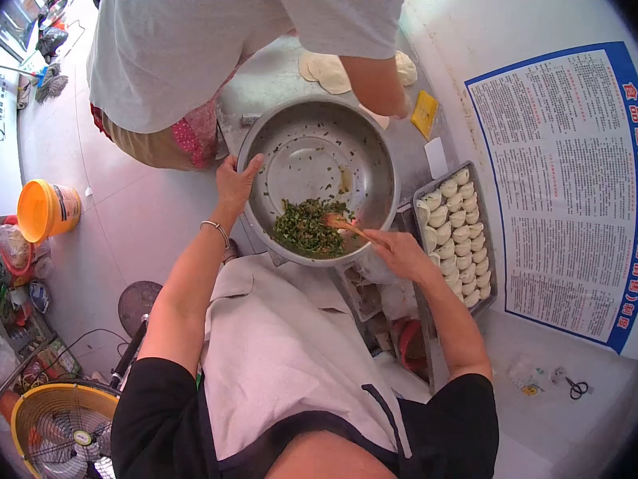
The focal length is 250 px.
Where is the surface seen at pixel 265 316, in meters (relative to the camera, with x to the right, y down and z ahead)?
(-0.075, 0.110, 0.335)

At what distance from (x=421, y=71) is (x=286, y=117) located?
60.2cm

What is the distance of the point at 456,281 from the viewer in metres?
0.783

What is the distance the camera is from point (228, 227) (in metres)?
0.415

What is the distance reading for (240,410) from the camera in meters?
0.177

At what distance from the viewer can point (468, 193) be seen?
2.507 feet

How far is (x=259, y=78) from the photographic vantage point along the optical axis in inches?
21.24

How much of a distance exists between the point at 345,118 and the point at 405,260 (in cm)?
40.3

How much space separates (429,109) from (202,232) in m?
0.827

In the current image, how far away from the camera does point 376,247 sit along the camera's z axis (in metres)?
0.484

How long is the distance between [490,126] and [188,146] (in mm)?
903

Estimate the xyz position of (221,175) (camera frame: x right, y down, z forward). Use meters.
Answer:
(-0.178, -0.117, 0.419)

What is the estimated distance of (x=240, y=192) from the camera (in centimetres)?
43.0

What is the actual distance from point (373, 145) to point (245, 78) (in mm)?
384

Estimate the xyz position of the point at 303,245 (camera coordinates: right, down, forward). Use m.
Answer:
(-0.036, 0.014, 0.583)

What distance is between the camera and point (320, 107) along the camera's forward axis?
565mm

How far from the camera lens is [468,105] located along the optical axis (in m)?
0.667
